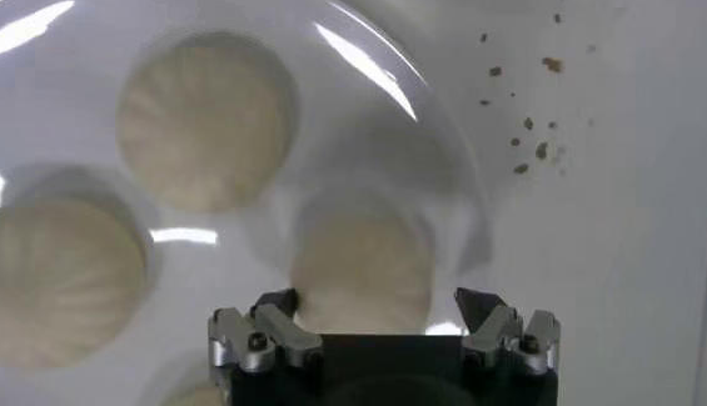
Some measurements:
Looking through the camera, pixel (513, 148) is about 26.8 cm away.
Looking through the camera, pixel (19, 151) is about 20.6 cm away.
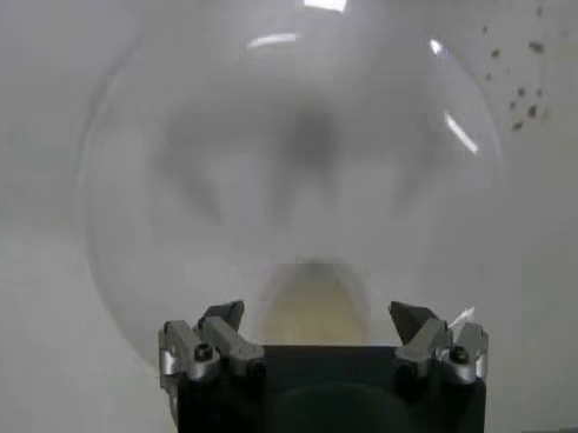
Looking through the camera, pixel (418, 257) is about 32.1 cm away.
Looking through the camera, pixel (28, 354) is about 28.6 cm away.
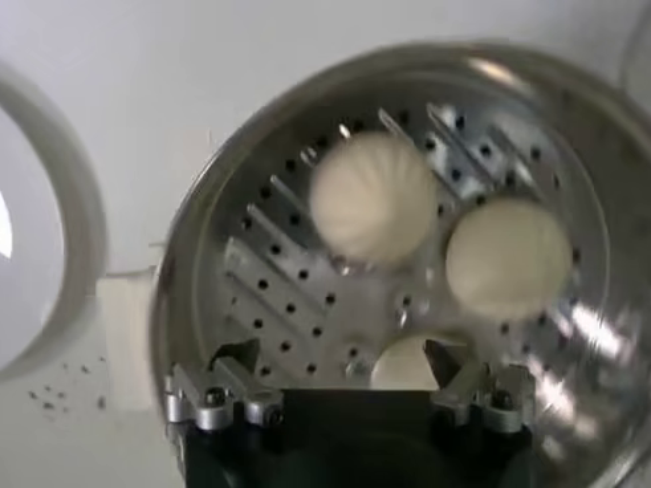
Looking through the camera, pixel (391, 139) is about 24.6 cm away.
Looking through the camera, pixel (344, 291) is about 29.4 cm away.
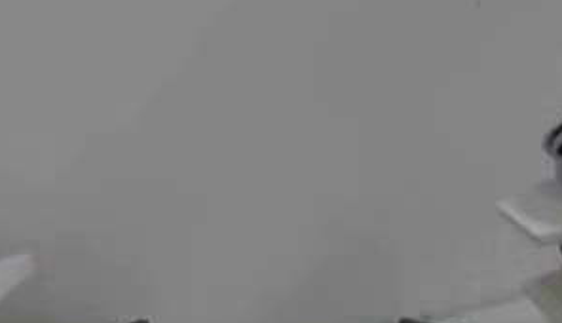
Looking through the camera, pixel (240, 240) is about 70.2 cm away.
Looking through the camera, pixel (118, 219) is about 69.7 cm away.
